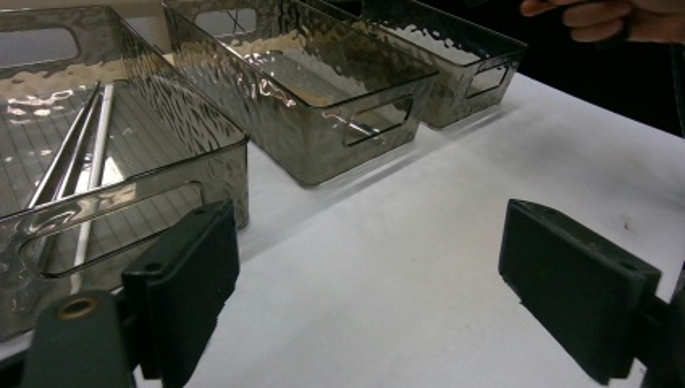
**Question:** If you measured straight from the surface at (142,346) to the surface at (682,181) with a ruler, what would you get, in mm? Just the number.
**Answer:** 530

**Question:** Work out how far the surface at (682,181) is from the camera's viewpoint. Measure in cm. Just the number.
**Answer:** 38.9

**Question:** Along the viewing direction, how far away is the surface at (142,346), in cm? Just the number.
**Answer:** 6.6

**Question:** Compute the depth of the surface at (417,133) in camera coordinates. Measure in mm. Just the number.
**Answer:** 386

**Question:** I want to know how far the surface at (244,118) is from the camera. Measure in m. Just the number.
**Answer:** 0.323

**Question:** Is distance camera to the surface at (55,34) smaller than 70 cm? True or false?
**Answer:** true

